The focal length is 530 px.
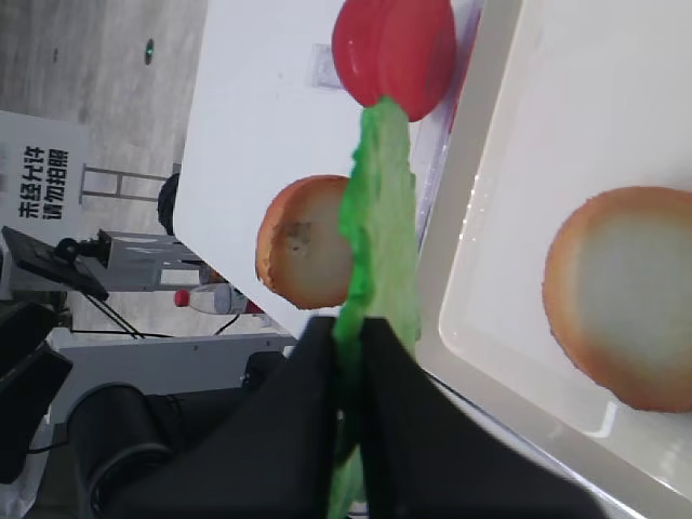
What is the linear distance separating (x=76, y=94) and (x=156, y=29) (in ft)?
6.629

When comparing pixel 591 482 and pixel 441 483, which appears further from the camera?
pixel 591 482

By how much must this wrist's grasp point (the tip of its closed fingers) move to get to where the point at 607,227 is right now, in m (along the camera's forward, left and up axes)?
(0.127, -0.122, 0.032)

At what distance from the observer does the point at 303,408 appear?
3.14 inches

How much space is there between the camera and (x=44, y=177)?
2520 mm

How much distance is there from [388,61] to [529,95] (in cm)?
8.5

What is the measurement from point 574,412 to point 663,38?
190 mm

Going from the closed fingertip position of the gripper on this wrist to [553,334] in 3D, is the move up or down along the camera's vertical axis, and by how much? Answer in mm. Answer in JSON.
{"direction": "down", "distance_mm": 21}

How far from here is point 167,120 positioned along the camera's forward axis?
328.0cm

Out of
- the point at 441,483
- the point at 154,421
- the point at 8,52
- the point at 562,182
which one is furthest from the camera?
the point at 8,52

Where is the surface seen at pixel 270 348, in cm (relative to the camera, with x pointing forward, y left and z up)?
(107.4, 15.9, -21.6)

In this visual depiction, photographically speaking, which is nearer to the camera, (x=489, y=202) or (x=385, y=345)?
(x=385, y=345)

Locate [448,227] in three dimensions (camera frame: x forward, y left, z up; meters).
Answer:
(0.333, -0.063, 0.010)

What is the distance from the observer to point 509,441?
276 mm

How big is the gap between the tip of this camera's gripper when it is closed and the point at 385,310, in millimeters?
14

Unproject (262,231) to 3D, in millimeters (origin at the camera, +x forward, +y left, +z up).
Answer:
(332, 55, 7)

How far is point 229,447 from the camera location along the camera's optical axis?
68 mm

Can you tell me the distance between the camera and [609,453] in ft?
0.849

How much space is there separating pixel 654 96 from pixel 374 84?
14.0 centimetres

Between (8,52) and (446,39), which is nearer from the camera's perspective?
(446,39)

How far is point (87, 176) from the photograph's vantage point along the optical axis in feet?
12.121

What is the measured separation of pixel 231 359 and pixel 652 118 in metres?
0.888

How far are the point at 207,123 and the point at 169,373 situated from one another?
487mm

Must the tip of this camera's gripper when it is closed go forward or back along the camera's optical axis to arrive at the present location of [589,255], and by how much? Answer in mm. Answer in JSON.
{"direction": "forward", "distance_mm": 132}

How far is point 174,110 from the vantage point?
3.199m

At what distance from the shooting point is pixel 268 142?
0.540m

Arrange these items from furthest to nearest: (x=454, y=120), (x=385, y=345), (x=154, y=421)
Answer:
(x=154, y=421) → (x=454, y=120) → (x=385, y=345)
